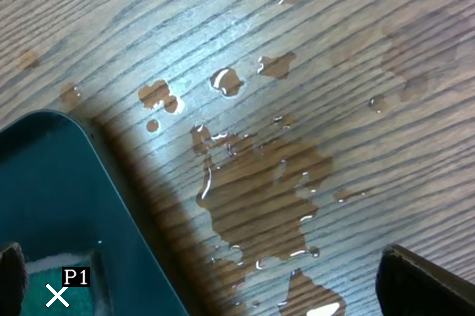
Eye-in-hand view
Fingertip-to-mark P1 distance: 5.9 inches.
